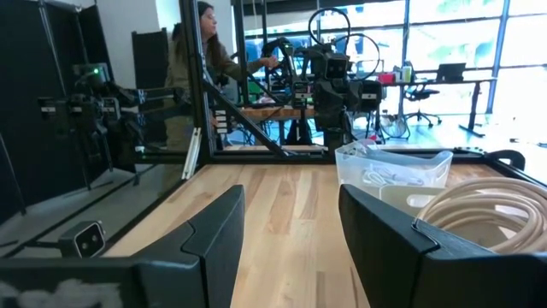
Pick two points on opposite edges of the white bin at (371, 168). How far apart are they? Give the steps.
Physical size ≈ 19.4 cm
Edges: (336, 163), (446, 178)
Size in the image = sqrt((446 - 336)^2 + (178 - 163)^2) = 111 px
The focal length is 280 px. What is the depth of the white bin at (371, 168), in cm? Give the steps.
Depth = focal length * physical size / size in the image = 280 * 19.4 / 111 = 48.9 cm
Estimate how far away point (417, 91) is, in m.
3.68
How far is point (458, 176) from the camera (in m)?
0.60
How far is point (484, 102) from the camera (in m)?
3.72
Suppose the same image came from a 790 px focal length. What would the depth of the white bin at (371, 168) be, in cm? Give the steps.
Depth = focal length * physical size / size in the image = 790 * 19.4 / 111 = 138.1 cm
